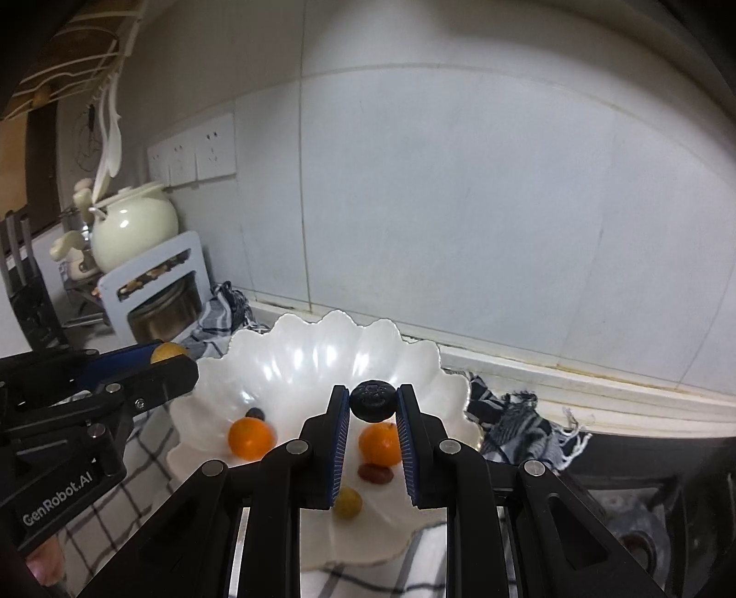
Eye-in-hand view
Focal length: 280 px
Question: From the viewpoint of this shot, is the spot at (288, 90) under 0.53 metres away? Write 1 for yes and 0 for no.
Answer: 1

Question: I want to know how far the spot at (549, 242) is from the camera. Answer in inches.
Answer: 9.5 inches

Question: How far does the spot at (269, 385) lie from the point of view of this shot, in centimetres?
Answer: 31.2 centimetres

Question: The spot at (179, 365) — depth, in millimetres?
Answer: 107 millimetres

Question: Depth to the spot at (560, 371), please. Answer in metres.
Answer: 0.301 metres

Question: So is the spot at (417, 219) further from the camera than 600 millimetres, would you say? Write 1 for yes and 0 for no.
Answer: 0

